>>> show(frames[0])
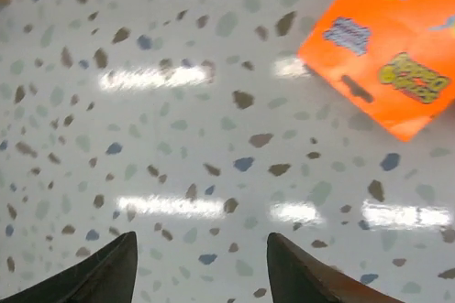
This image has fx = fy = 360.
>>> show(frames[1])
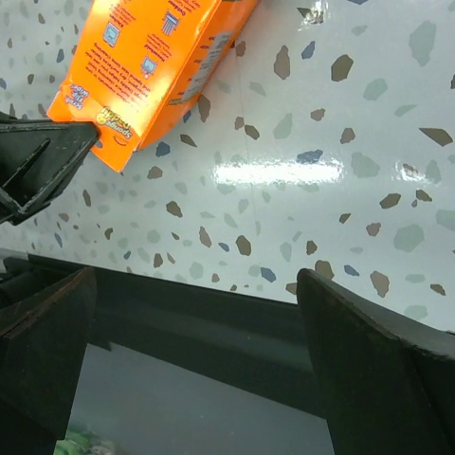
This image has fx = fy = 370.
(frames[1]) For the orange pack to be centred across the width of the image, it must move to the right.
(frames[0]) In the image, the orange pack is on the right.
